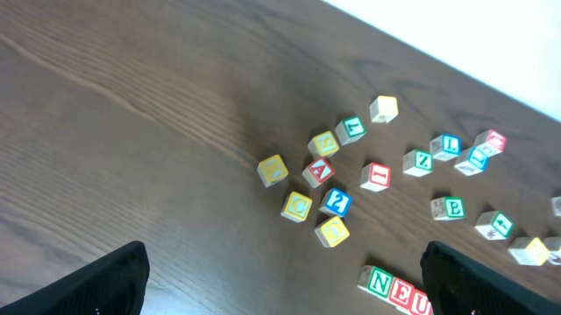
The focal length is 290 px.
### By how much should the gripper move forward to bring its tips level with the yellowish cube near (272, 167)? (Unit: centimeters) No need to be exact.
Roughly 26 centimeters.

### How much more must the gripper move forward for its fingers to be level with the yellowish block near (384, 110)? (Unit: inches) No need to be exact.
Around 14 inches forward.

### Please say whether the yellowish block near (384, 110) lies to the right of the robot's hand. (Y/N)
Y

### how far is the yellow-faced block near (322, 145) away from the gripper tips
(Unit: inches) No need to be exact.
12 inches.

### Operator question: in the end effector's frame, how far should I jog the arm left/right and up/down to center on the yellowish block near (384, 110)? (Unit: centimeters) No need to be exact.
It's 16 centimeters right and 5 centimeters down in the gripper's frame.

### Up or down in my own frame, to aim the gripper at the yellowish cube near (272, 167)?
In the gripper's frame, the vertical direction toward the yellowish cube near (272, 167) is down.

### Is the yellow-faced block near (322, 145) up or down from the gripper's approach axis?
Move down.

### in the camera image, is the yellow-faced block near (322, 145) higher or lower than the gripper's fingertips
In the camera image, the yellow-faced block near (322, 145) appears higher than the gripper's fingertips.

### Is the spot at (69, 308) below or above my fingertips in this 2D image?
The spot at (69, 308) appears below the fingertips in the 2D image.

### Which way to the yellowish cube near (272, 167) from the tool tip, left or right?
Left.

